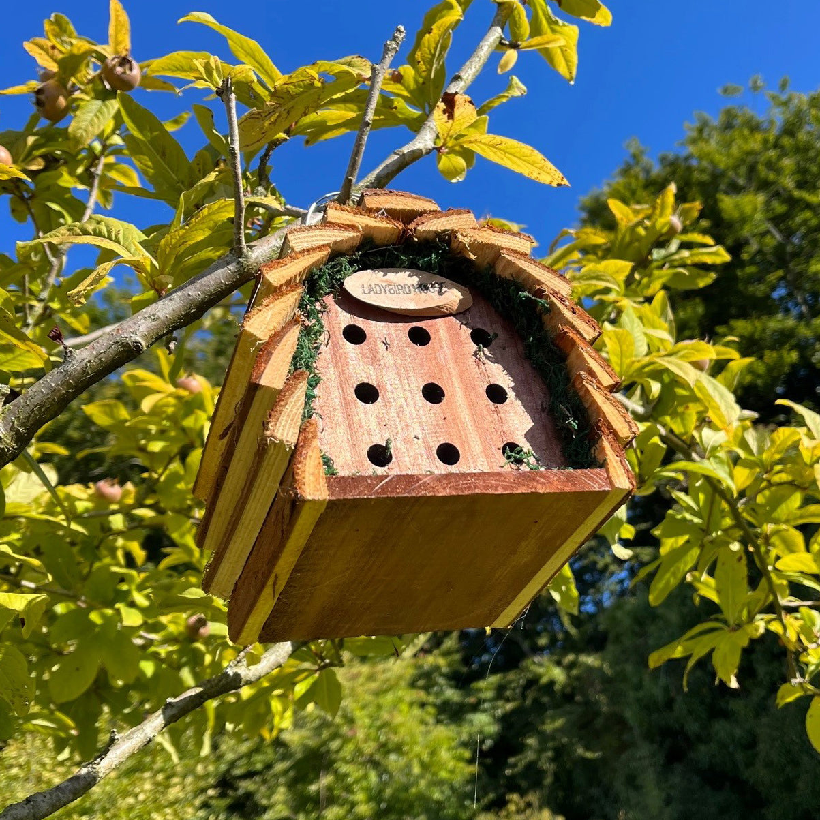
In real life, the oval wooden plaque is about 52 mm long.
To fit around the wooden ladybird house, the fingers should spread 159 mm.
